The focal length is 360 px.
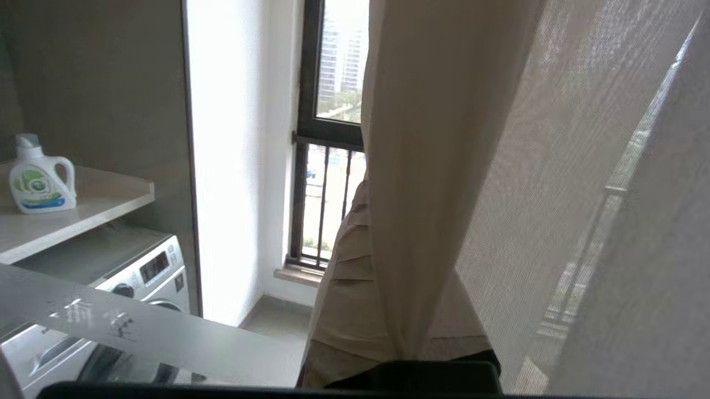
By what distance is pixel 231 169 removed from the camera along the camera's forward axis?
4.796ft

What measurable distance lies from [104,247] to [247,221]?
625mm

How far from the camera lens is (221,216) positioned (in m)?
1.459

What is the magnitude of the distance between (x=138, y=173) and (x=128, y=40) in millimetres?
426

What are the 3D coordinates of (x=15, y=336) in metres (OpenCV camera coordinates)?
(-0.749, 0.275, 0.769)

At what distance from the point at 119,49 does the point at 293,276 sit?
4.177ft

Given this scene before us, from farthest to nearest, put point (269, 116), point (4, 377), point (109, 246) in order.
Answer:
point (269, 116) > point (109, 246) > point (4, 377)

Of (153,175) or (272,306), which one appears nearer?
(153,175)

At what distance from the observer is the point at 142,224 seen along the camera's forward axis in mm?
1263

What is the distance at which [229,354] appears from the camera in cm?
32.4

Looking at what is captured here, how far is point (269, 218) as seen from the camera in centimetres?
182.7

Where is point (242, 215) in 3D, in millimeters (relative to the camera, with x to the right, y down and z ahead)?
(-538, 37, 1625)

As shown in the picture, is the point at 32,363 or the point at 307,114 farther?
the point at 307,114

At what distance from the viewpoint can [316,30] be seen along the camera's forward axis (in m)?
1.629

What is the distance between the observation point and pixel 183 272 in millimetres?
1261

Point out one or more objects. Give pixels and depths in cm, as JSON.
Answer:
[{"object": "detergent bottle", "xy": [38, 177], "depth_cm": 104.4}]

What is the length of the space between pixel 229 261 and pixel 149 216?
0.428m

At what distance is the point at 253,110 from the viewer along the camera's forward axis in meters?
1.548
